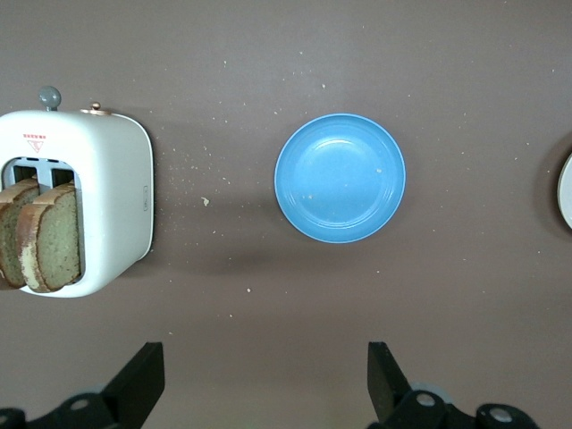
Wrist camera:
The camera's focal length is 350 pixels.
What depth does the camera see the bread @ [40, 234] at? 33.6 cm
What depth does the camera see the toaster @ [85, 201] at? 38.9 cm
What depth does the camera see the blue plate @ [340, 177] at? 54.2 cm
How wide should I open the fingers to get around the blue plate @ [340, 177]? 19.9 cm
Measure the straight-line distance from the blue plate @ [340, 177] to the toaster @ [85, 201]. 34.9 cm
